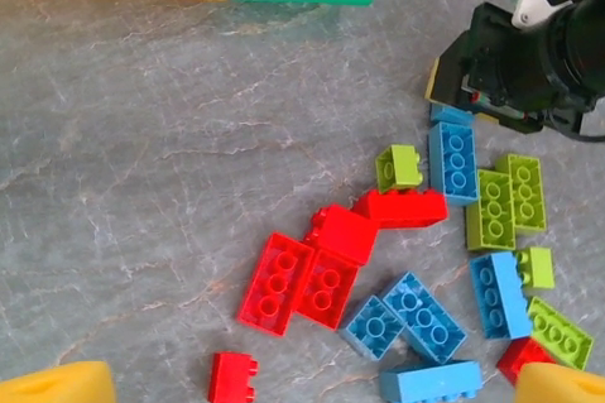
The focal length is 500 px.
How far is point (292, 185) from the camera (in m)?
0.38
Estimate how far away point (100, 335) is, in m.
0.31
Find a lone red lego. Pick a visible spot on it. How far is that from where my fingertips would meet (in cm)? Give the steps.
Where the fingertips would meet: pixel (313, 384), depth ≈ 9.4 cm
Lone red lego: pixel (231, 379), depth ≈ 29.8 cm
Forward = object depth − fingertip depth = 29.8 − 9.4 = 20.4 cm
Right of the fingertips ≈ -4.6 cm
Down from the fingertips ≈ 7.3 cm
Distance = √(forward² + right² + down²) = √(20.4² + (-4.6)² + 7.3²) = 22.1 cm
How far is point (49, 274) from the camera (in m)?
0.31
